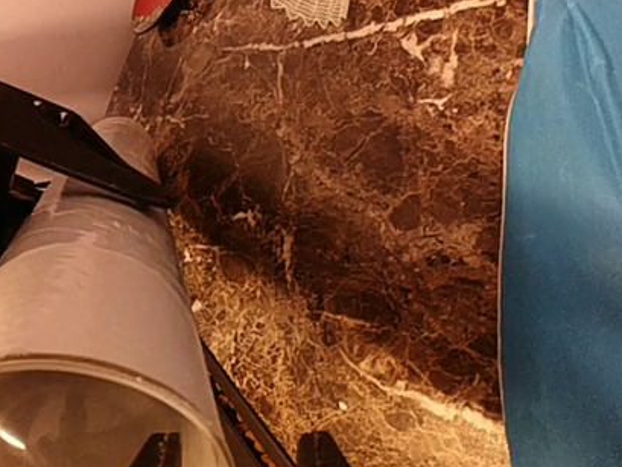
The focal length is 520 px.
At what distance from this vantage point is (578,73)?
152 millimetres

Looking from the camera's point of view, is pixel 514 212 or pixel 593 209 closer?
pixel 593 209

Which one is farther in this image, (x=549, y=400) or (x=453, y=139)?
(x=453, y=139)

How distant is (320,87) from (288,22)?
74 mm

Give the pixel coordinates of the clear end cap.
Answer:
[55,463]

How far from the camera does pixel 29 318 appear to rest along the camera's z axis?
0.086m

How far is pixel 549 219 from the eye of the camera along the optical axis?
0.512 ft

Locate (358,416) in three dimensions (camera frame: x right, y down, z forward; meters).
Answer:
(0.022, 0.079, 0.217)

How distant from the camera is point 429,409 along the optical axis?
0.192 meters

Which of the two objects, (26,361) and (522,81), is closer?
(26,361)

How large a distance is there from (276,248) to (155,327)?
0.185 m

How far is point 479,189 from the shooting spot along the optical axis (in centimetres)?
19.8

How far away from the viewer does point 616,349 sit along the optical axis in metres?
0.133

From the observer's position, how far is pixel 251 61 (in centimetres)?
35.0

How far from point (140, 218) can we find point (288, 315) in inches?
4.64

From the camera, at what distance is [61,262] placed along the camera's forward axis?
0.111m

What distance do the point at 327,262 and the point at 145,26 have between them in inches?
15.48

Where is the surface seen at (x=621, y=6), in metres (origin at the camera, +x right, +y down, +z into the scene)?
(0.106, -0.071, 0.142)
